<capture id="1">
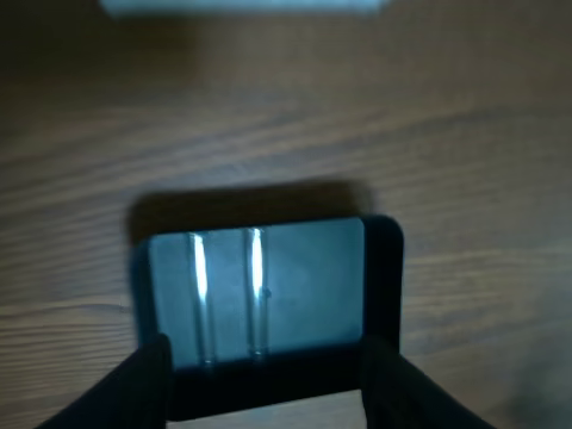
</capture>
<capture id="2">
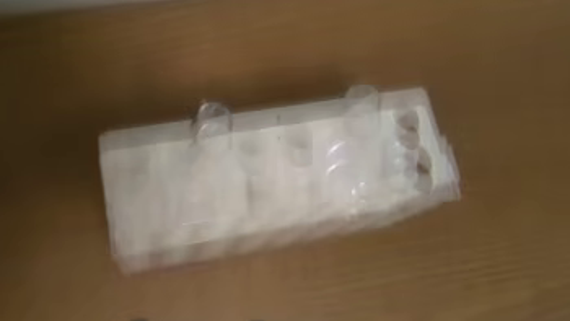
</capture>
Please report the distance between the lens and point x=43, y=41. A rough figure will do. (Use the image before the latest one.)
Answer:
23 cm
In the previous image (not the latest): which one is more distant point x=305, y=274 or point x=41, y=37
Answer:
point x=305, y=274
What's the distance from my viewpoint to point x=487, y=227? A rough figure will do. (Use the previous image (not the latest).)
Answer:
34 cm
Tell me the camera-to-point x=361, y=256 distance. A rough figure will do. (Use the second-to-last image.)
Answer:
31 cm
